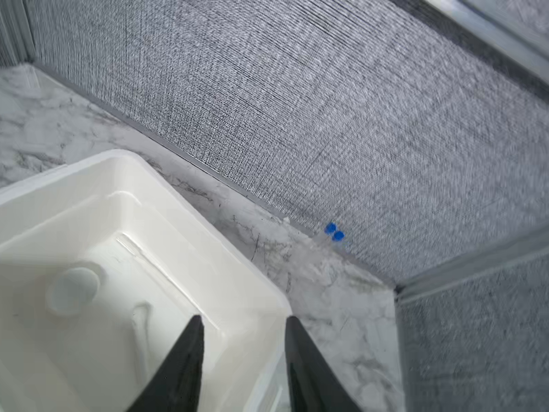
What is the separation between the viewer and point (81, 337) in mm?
303

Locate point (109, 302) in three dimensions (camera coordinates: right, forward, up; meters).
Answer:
(-0.264, 0.341, -0.144)

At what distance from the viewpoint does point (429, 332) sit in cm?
61.6

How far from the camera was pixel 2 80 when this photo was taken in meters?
0.439

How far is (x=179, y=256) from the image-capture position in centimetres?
36.7

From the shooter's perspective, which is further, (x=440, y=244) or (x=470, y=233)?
(x=440, y=244)

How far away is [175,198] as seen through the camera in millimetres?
304

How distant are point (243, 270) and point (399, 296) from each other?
57.1 cm

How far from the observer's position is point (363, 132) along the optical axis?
0.487m

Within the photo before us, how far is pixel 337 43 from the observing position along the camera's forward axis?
0.401 m

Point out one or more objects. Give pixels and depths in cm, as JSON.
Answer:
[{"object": "small round white dish", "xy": [74, 290], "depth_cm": 32.5}]

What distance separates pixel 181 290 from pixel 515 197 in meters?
0.642

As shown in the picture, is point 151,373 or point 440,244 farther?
point 440,244

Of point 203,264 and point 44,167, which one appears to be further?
point 44,167

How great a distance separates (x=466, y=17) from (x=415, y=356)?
0.641 meters

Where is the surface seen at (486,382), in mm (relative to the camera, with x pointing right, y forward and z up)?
(376, 486, -298)

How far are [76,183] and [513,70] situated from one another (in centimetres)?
62.9

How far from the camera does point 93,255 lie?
362mm
